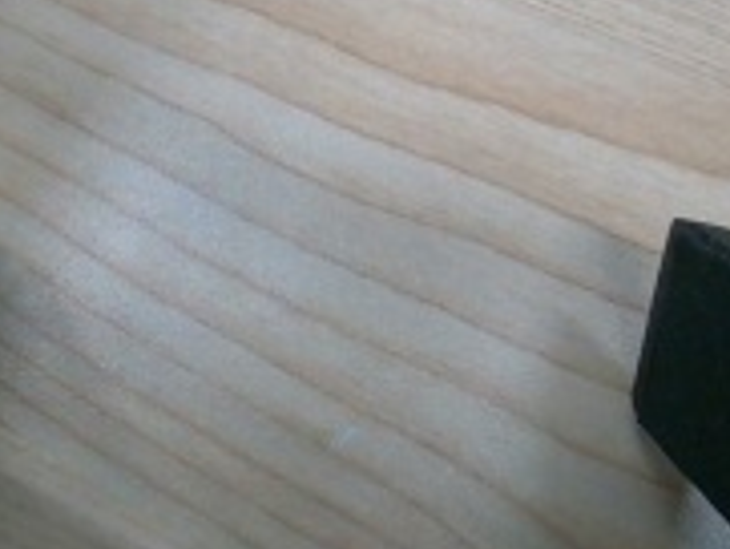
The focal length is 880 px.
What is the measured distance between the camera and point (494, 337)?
0.11 metres

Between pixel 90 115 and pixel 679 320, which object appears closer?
pixel 679 320

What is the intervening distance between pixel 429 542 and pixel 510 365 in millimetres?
23

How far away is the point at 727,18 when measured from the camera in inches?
5.43

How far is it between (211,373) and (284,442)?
12 mm

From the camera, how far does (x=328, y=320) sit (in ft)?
0.35

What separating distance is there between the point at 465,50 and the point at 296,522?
71mm

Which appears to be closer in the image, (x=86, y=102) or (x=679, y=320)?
(x=679, y=320)

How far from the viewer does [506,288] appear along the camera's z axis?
113mm

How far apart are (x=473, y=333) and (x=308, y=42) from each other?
4.8 centimetres

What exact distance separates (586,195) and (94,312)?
65mm

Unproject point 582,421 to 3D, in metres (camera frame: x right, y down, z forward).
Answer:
(0.024, 0.017, 0.108)

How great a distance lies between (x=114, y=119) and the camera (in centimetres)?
11.5

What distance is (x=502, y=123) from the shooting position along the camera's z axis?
124 mm

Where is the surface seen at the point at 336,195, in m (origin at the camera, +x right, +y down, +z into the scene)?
(-0.004, -0.010, 0.115)

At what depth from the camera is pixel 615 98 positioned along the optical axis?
12.9cm

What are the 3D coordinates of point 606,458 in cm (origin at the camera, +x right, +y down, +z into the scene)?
(2.7, 2.1, 10.6)

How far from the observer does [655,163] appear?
12.5cm

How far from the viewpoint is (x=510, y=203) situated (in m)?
0.12

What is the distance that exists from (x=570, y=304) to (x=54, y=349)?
63 millimetres

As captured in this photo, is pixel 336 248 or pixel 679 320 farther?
pixel 336 248
